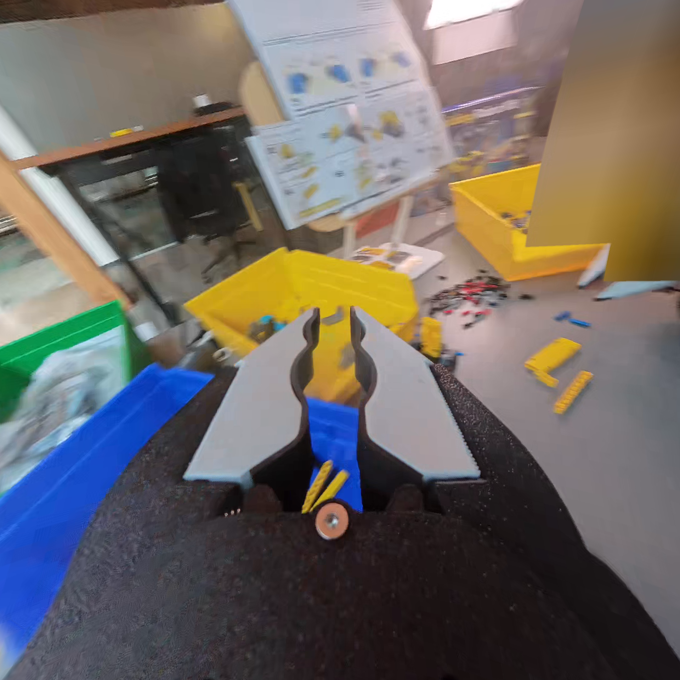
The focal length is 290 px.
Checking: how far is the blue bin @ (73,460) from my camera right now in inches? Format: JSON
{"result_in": 11.3}
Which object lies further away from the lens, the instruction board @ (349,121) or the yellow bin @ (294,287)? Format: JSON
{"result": "yellow bin"}
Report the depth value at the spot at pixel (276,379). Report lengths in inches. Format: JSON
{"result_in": 3.5}
